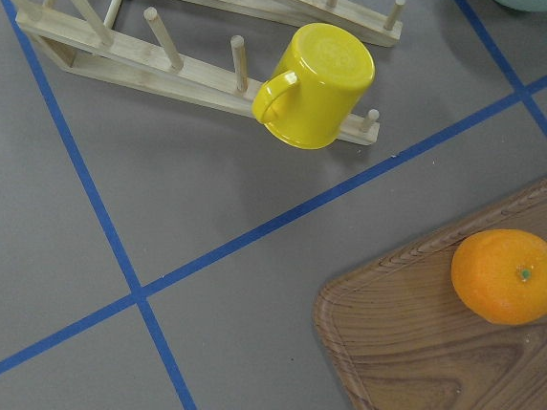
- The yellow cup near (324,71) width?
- 64mm
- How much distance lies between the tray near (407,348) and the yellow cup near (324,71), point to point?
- 240mm
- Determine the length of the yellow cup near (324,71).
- 94mm
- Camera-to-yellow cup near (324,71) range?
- 307mm
